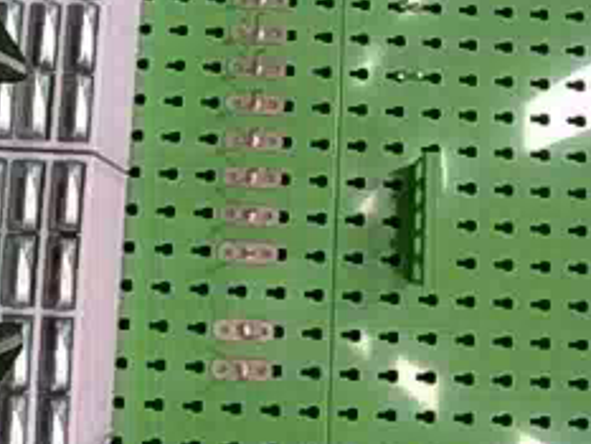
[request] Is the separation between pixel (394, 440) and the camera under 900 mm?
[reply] yes
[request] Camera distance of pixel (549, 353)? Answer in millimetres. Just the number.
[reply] 744
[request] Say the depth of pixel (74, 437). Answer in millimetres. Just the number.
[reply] 555
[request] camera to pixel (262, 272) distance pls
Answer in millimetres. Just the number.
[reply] 725
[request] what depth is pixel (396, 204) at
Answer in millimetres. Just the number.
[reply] 744
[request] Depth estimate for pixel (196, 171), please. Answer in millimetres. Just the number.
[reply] 727
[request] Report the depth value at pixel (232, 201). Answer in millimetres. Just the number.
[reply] 727
